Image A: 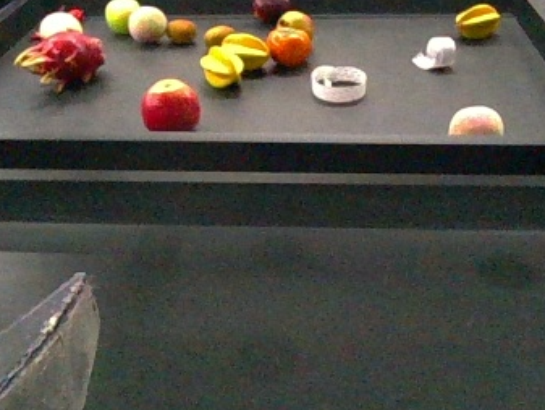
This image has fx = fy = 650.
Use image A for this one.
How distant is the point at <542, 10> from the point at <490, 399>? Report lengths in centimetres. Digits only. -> 93.7
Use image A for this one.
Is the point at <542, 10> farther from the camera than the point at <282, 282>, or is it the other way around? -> point at <542, 10>
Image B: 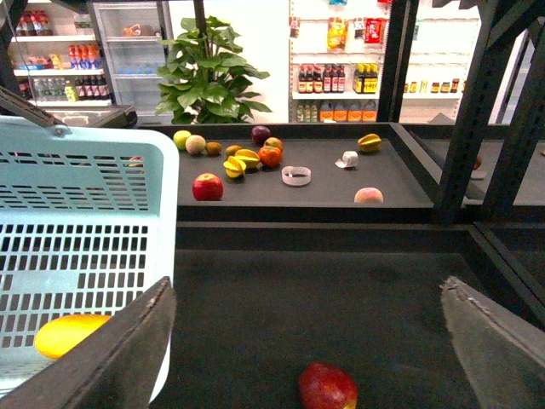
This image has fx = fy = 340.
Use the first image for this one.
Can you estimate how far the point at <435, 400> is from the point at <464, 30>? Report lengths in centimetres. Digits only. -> 90.6
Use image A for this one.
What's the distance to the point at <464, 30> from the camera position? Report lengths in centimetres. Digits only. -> 129.5
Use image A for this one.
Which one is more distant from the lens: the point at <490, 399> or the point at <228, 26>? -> point at <228, 26>
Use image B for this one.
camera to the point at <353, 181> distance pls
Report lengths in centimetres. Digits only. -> 111.9
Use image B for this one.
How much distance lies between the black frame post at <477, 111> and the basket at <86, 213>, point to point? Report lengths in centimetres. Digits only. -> 76.0
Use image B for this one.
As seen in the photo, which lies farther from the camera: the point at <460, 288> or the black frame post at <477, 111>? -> black frame post at <477, 111>
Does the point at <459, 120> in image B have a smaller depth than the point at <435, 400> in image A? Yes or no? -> No.
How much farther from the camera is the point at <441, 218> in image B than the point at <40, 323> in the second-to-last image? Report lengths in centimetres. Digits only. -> 73.9
